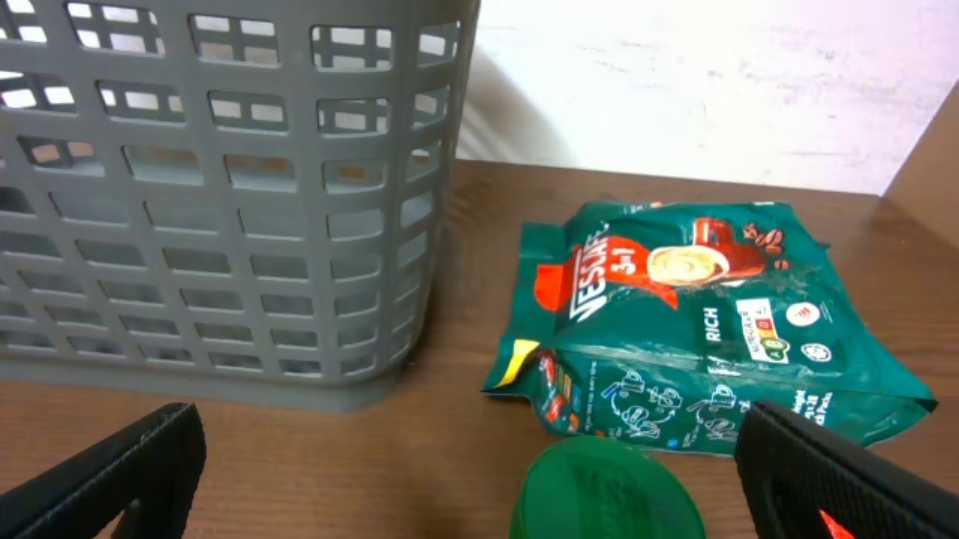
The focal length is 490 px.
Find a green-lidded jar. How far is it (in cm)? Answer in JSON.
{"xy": [601, 493], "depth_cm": 17.7}
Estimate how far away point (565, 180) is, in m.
0.591
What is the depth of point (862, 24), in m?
0.513
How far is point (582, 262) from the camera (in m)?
0.354
